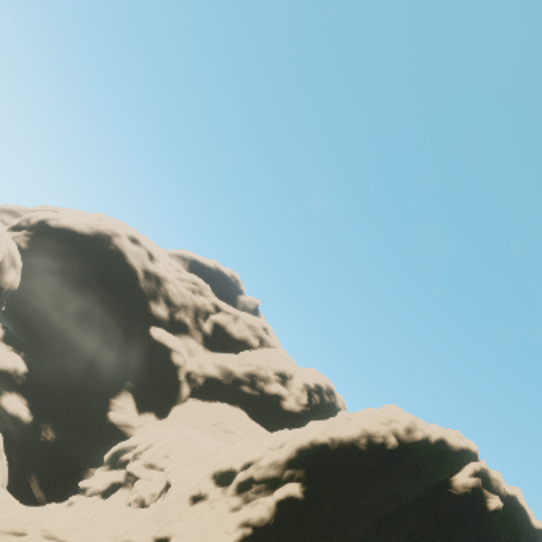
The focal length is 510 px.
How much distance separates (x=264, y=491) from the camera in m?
37.3

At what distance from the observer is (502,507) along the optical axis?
121ft

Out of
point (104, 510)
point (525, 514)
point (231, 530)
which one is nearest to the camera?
point (231, 530)

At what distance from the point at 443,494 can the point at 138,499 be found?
27487mm

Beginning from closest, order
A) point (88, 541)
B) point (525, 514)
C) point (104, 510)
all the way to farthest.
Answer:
point (88, 541) < point (525, 514) < point (104, 510)

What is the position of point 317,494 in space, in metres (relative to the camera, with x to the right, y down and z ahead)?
(3.52, 16.20, 35.49)

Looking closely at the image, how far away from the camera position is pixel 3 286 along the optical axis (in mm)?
86137

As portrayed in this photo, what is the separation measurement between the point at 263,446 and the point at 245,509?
5.82m

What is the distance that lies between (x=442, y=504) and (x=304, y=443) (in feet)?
36.4

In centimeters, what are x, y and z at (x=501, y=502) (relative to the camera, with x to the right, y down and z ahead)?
(1772, 1785, 3572)

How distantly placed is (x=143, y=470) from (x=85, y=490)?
1017 centimetres

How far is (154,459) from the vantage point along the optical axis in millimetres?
53507

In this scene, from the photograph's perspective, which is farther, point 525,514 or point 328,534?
point 525,514

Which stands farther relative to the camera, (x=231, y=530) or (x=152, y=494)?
(x=152, y=494)

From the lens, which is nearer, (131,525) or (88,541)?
(88,541)

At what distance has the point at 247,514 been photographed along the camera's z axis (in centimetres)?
3561

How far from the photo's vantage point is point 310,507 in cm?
3500

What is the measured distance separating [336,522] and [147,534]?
43.1ft

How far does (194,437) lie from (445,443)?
3095cm

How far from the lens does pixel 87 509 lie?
5202cm

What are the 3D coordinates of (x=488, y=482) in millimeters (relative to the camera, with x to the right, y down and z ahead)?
(17408, 16900, 37402)

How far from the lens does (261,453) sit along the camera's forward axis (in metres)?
40.1

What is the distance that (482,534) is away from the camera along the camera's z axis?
34.9 meters
